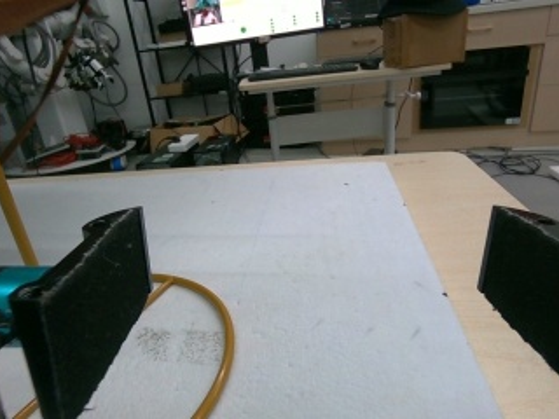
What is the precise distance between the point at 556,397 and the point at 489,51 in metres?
2.720

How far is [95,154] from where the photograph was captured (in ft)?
9.363

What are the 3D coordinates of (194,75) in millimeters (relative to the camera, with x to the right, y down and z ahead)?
(-745, -1176, 3320)

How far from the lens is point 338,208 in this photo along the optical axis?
0.358 meters

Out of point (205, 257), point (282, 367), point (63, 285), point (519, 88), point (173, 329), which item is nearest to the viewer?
point (63, 285)

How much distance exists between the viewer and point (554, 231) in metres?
0.081

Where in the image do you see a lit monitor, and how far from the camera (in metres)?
(254, 18), 1.678 metres

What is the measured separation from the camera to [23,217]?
0.416 meters

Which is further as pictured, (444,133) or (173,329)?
(444,133)

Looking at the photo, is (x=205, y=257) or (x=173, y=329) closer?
(x=173, y=329)

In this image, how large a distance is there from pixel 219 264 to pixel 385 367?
5.73 inches

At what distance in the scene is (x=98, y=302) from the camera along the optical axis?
2.80 inches

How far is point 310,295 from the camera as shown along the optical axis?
241 millimetres

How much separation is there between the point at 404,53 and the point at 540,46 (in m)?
1.473

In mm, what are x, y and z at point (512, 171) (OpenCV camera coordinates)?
(1338, -216, 2188)

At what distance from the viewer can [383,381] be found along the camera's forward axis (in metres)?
0.177

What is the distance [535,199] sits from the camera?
1.828 meters

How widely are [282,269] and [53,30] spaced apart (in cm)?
333.1
